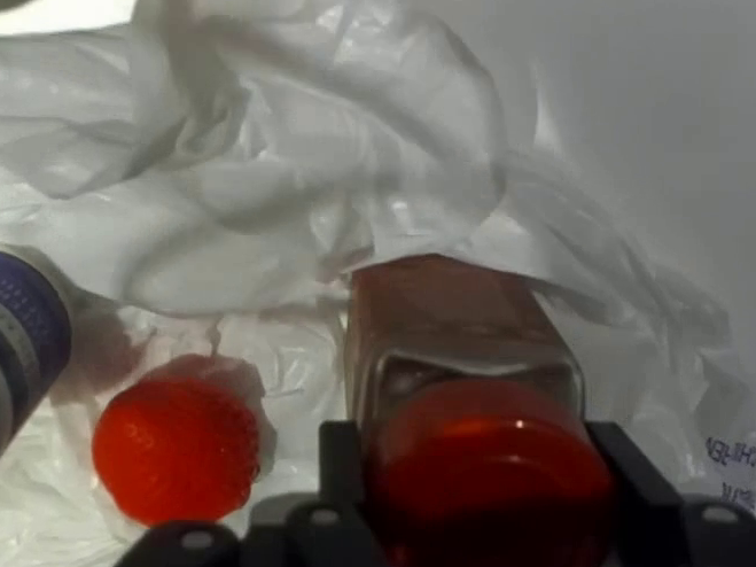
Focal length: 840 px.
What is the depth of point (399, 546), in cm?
14.4
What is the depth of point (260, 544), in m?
0.126
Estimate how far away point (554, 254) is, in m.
0.227
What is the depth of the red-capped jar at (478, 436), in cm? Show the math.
Real size ≈ 3.9 cm
Endpoints: (366, 456), (580, 419)
Apparent size = √((580 - 366)² + (456 - 419)²) = 217 px
Distance = focal length × real size / apparent size = 840 × 3.9 / 217 = 15.1 cm
